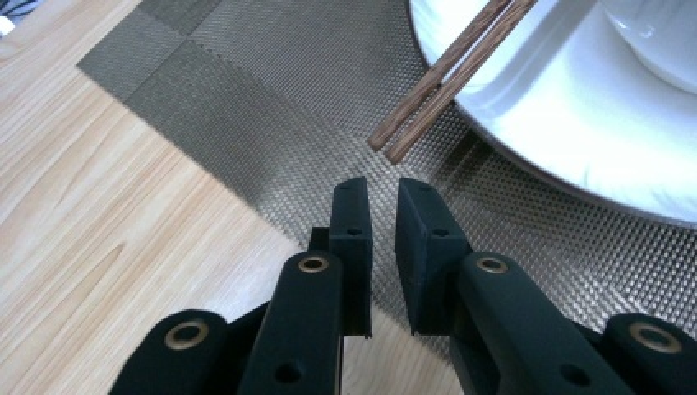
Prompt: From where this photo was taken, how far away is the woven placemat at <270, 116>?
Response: roughly 16.4 cm

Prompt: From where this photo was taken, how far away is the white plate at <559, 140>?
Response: roughly 12.4 cm

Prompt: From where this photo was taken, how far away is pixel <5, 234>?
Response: roughly 17.1 cm

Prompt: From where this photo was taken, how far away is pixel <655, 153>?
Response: roughly 11.7 cm

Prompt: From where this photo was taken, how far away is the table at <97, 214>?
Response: roughly 16.4 cm

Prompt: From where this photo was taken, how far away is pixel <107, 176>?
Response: roughly 17.1 cm

